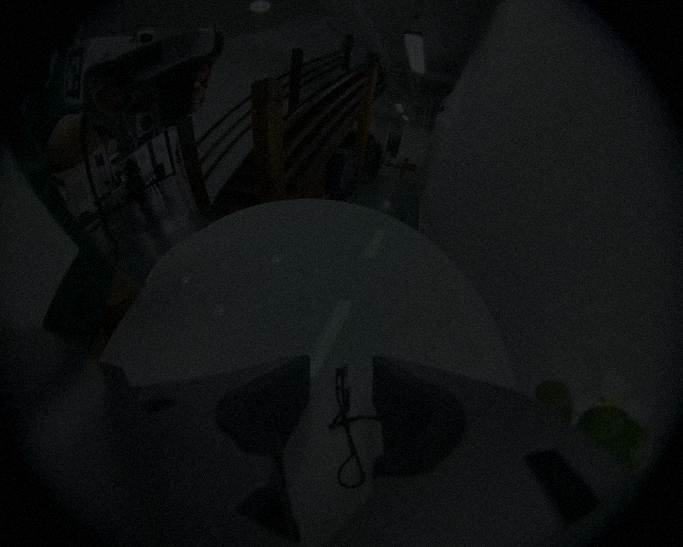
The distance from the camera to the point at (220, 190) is 1787 mm.
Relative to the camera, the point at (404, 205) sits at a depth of 2646 mm.
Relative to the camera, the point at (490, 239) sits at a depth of 355 mm.
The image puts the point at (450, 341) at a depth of 175 mm.
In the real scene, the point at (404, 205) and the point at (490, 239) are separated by 2662 mm, point to point.
